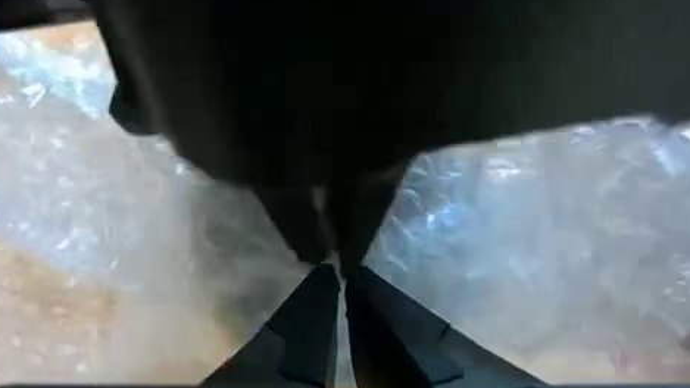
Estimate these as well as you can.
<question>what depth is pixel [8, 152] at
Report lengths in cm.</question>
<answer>Roughly 15.6 cm</answer>
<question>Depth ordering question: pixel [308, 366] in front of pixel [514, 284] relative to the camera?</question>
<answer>Yes</answer>
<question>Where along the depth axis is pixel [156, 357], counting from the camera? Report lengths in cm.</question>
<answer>Roughly 14.9 cm</answer>
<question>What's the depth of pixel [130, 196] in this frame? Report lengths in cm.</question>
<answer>Roughly 15.4 cm</answer>
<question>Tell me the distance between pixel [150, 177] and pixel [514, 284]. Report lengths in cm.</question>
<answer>Roughly 12.5 cm</answer>
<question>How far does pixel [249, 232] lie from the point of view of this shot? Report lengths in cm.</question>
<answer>Roughly 14.9 cm</answer>
